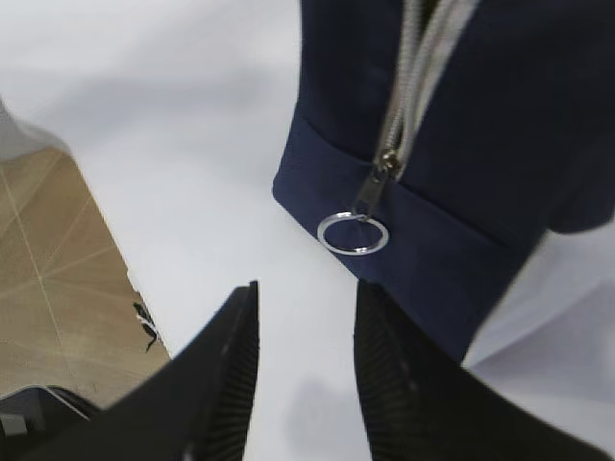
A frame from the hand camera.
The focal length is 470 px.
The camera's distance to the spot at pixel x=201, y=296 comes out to 25 cm.
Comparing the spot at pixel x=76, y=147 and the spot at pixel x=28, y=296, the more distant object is the spot at pixel x=28, y=296.
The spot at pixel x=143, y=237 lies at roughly 27 cm from the camera.
